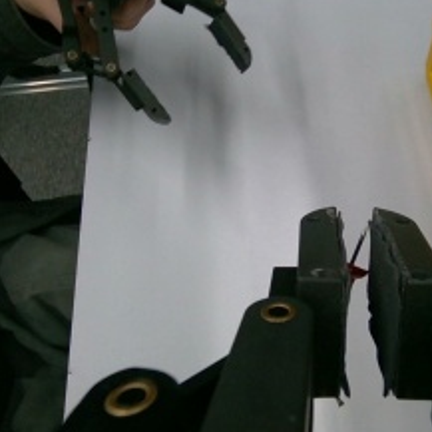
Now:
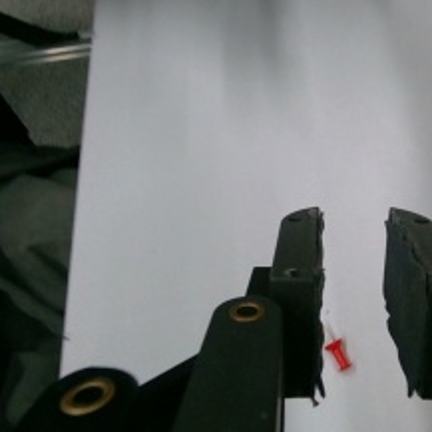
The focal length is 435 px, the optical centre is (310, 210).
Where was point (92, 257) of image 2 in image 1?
[87, 313]
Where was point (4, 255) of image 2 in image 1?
[11, 302]
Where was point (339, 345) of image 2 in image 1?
hidden
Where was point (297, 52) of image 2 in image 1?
[240, 160]
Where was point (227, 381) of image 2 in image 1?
on the gripper
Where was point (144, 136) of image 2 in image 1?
[125, 222]
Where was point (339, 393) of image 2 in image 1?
hidden
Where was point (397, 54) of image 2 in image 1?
[310, 164]
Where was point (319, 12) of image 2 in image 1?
[257, 128]
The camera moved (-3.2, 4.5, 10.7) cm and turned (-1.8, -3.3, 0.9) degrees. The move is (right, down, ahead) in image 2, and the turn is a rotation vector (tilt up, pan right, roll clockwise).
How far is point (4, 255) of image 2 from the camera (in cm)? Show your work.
Same point in image 1: (11, 302)
Lens distortion: small
Corrected for the turn = (11, 302) rotated by (1.8, 3.3, -0.9) degrees = (49, 289)
Parallax in x = 49 - 4 = 45 px
Pixels from centre = 49 - 310 = -261 px
Depth = (focal length · move right - pixels from centre · move ahead) / parallax = (435 · (-3.2) - (-261) · 10.7) / 45 = (-1392 - (-2792.7)) / 45 = 1400.7 / 45 = 31.1 cm
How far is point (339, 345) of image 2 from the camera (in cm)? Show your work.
Same point in image 1: hidden, so can't triangulate
Depth ≈ 19.9 cm
